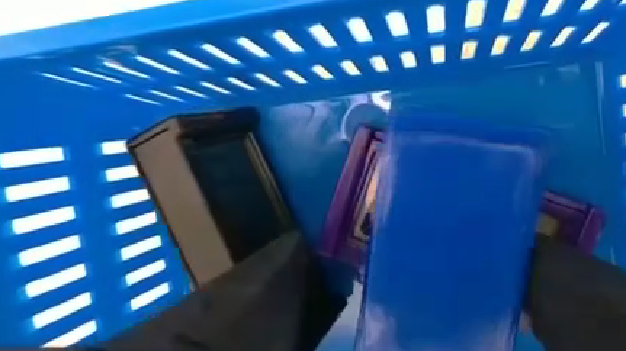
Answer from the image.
Please report the distance between the lens and the spot at x=414, y=144. Report lengths in centimeters. approx. 9.1 centimetres
Judging from the image, how far is the spot at x=419, y=65 from the spot at x=526, y=109, in centimeters? approx. 3.4 centimetres
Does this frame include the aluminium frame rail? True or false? false
